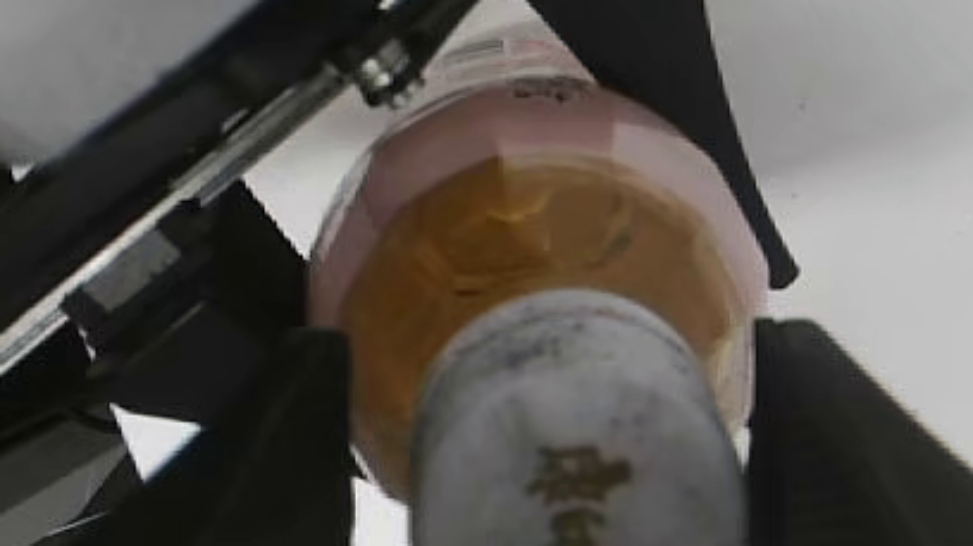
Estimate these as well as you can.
- What is the separation between the fingertips and the white-grey cap at pixel (571, 511)? Tell me briefly.
- The fingertips are 26 millimeters from the white-grey cap at pixel (571, 511).
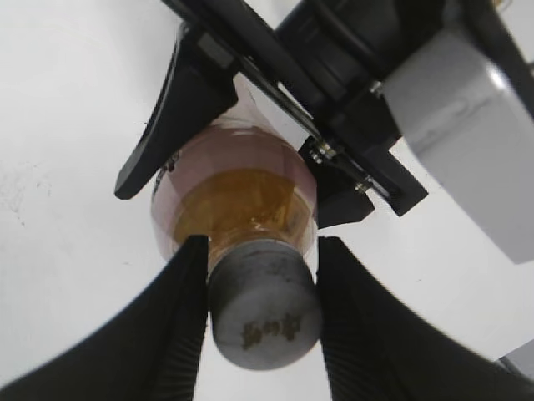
- What is the separation between the fingertips and the cap at pixel (266, 316)? Tell me briefly.
- The fingertips are 28 millimeters from the cap at pixel (266, 316).
